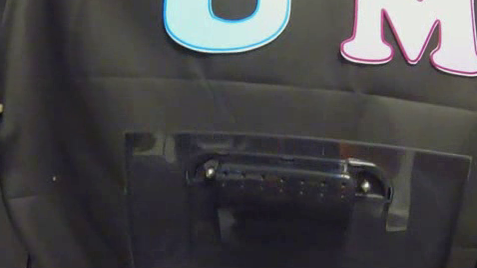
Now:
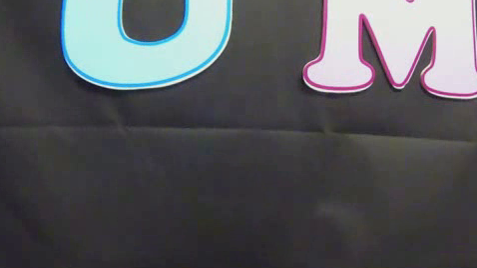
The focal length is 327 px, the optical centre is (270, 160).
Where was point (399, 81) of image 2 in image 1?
[413, 58]
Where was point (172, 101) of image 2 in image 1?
[242, 63]
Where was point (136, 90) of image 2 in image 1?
[219, 53]
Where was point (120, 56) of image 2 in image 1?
[208, 29]
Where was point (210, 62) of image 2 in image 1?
[274, 37]
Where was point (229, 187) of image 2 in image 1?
[281, 130]
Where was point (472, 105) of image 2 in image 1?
[475, 82]
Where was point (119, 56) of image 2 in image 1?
[207, 29]
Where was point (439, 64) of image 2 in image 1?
[445, 48]
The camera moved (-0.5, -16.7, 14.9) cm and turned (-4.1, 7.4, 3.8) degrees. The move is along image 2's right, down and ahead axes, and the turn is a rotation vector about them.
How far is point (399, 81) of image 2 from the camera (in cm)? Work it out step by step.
In image 1: (413, 58)
Lens distortion: too large to triangulate
Depth ~ 49.4 cm
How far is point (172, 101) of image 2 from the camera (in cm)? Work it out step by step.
In image 1: (242, 63)
Lens distortion: too large to triangulate
Depth ~ 46.6 cm
